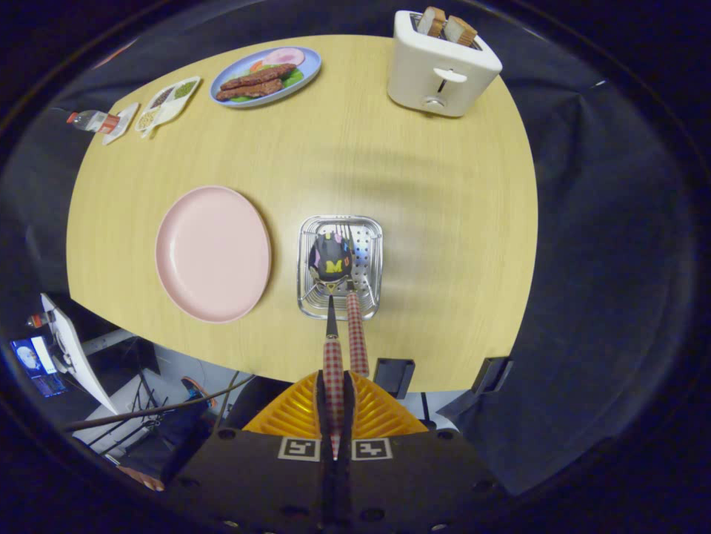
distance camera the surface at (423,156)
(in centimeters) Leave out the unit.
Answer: 29.4
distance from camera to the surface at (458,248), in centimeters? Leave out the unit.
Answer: 30.7
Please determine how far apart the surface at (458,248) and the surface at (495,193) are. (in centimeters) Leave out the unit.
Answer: 12.2
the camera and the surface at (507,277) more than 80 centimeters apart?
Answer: Nope
